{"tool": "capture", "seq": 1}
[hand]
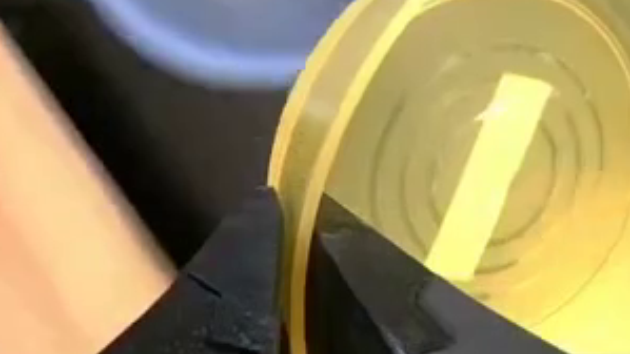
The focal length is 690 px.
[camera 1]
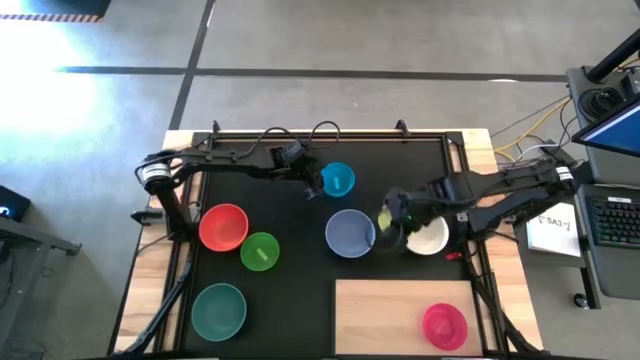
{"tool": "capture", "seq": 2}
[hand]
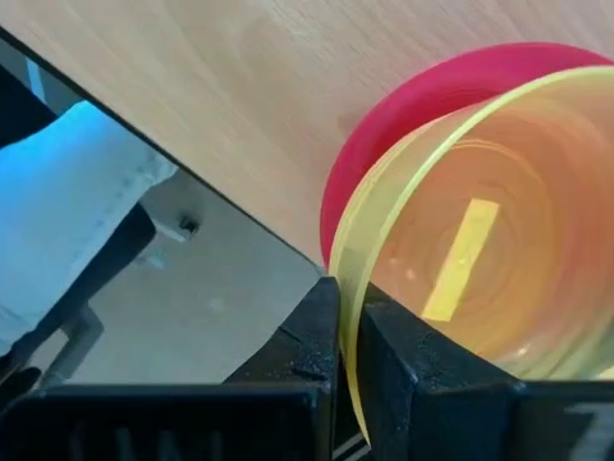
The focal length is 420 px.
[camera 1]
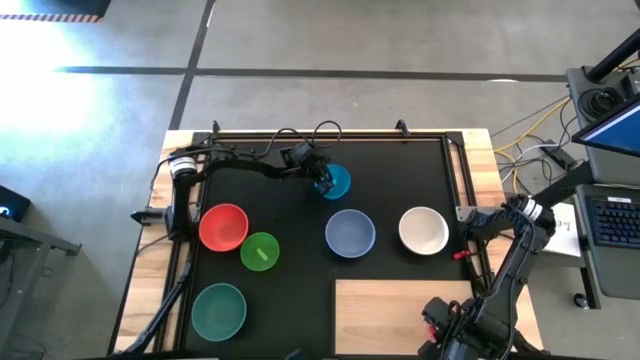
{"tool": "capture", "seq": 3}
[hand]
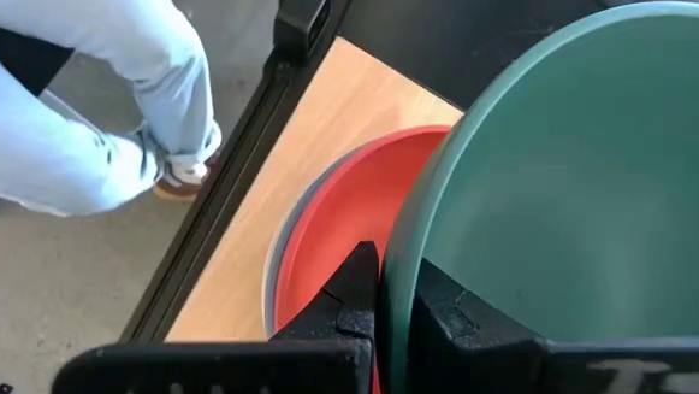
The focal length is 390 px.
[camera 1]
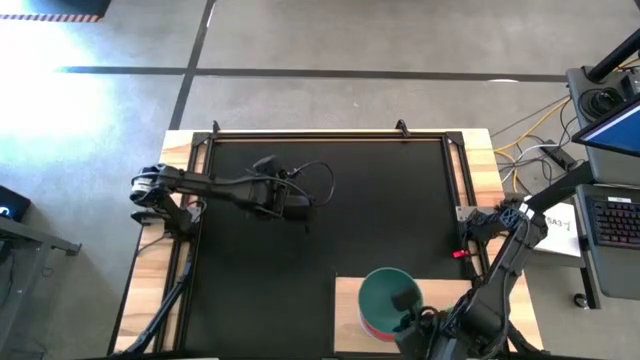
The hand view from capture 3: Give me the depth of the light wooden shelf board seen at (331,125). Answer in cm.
26.8
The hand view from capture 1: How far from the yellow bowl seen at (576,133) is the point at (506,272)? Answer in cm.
3.2
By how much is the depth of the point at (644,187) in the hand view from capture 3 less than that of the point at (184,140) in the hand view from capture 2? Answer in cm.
4.4
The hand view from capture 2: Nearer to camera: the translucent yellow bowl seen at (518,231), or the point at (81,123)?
translucent yellow bowl seen at (518,231)
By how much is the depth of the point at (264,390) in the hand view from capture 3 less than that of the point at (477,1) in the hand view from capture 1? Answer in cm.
9.7
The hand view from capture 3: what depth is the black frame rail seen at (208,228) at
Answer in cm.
28.1
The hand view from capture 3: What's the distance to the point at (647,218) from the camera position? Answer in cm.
13.9
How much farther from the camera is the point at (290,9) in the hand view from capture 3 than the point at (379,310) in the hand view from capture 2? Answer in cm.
18.0
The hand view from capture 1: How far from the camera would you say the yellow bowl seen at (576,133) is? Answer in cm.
14.9
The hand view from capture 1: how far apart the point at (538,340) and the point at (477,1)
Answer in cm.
8.3
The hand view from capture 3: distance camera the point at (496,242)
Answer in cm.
13.4
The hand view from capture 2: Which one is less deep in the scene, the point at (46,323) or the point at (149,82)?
point at (149,82)
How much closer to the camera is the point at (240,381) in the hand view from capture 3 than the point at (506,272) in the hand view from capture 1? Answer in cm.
11.6
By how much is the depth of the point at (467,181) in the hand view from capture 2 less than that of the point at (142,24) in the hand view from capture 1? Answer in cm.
9.6
